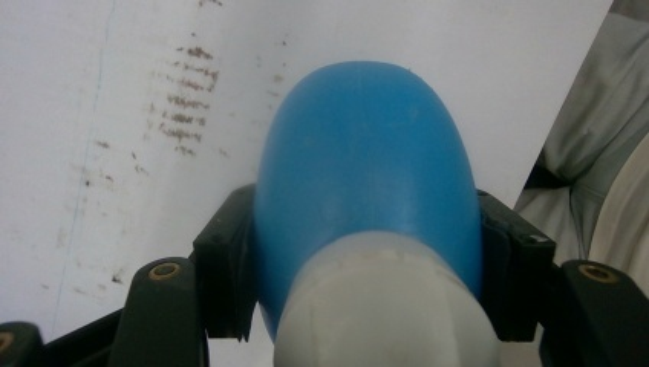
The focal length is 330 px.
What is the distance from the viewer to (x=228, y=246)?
71 mm

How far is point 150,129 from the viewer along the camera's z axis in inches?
8.99

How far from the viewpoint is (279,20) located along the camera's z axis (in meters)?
0.212

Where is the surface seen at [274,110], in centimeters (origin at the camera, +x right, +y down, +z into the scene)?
(-3.4, -4.9, 22.3)

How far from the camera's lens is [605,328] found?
0.055 m

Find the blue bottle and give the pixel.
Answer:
(368, 167)

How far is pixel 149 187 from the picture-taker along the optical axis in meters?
0.237

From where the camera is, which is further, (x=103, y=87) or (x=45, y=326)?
(x=45, y=326)

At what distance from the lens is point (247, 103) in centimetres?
22.3

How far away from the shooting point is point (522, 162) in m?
0.226

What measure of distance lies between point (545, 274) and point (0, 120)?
12.72 inches

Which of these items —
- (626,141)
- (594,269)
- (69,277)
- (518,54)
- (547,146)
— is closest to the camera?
(594,269)

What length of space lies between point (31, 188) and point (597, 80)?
50.4 cm

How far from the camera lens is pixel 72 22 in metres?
0.216

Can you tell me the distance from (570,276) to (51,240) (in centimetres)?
31.4

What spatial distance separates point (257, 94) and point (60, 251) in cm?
19.3

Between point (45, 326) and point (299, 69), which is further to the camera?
point (45, 326)

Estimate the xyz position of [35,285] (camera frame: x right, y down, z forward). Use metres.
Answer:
(-0.224, 0.079, 0.256)
